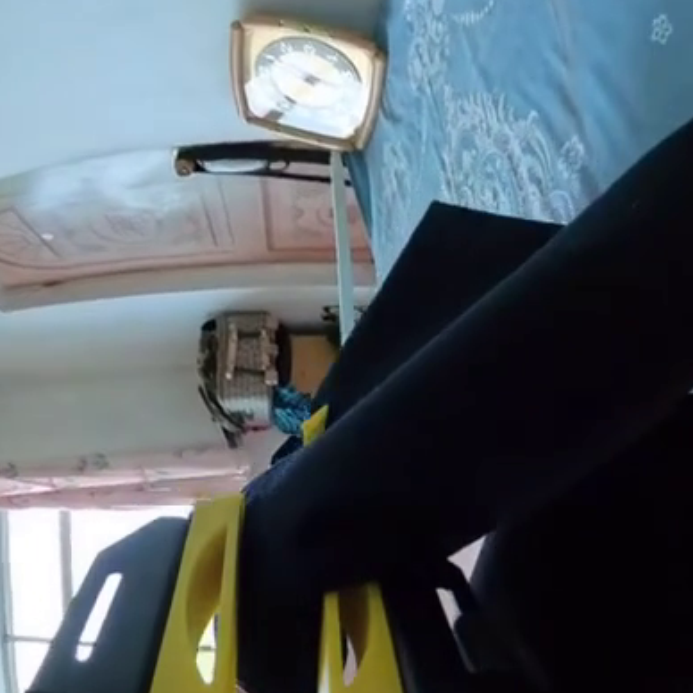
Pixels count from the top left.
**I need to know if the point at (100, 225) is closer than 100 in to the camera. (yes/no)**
Yes

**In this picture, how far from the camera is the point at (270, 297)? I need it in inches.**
100.2 in

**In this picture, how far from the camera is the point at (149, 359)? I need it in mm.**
3184 mm

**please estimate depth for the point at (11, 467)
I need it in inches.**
120.4 in

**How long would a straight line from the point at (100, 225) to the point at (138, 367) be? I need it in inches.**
59.0 in

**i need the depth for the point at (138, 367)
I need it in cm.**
326.2 cm

